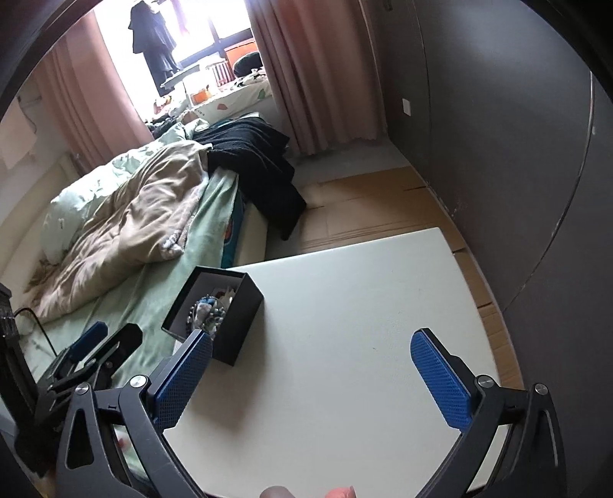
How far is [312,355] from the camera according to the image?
0.266 metres

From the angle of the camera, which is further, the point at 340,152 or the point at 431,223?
the point at 340,152

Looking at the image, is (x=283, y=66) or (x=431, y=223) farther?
(x=283, y=66)

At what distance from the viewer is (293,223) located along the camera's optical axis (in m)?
1.107

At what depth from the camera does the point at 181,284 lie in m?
0.410

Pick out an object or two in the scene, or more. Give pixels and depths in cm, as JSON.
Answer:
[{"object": "box", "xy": [233, 321], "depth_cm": 27.8}]

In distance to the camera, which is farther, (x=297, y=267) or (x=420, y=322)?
(x=297, y=267)

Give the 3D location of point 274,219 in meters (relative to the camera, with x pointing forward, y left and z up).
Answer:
(1.006, 0.153, 0.190)

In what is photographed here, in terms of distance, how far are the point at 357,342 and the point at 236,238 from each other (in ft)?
1.890

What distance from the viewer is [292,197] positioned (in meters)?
1.063

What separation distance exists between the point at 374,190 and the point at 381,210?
17.1 centimetres

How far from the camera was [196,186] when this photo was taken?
0.640 metres

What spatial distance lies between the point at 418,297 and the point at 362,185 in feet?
3.403

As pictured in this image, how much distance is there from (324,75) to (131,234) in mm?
1334

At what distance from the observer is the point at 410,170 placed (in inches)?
46.80

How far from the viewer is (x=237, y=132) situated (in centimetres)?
91.3

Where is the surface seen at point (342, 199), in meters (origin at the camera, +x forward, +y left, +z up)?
(1.159, -0.164, 0.323)

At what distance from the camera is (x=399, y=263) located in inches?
12.28
